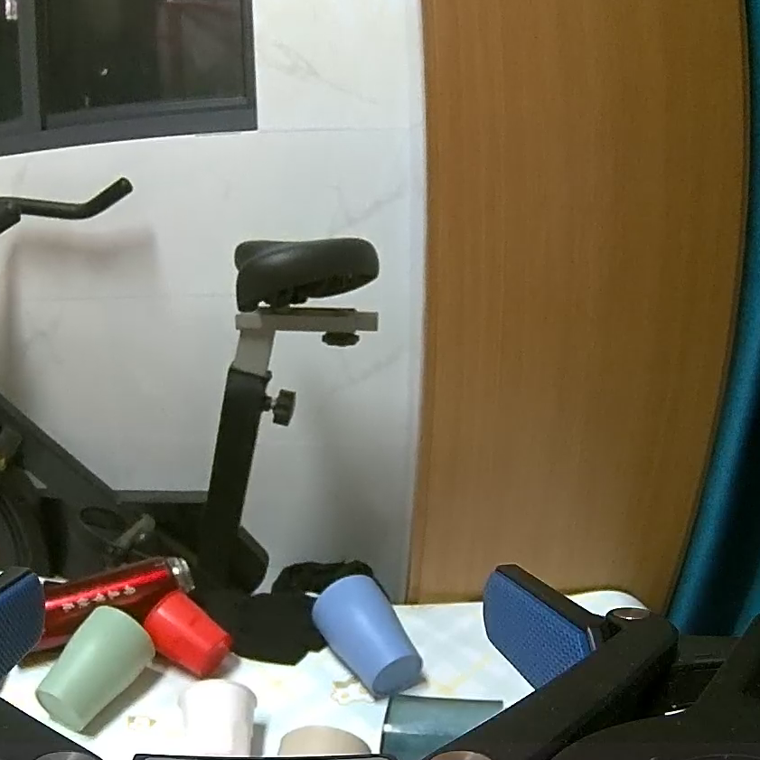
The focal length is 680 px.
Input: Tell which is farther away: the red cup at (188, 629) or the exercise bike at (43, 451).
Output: the exercise bike
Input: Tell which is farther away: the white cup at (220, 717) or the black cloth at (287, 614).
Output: the black cloth
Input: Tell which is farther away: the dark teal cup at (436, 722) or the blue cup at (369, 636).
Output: the blue cup
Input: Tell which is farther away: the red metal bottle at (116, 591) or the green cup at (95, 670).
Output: the red metal bottle
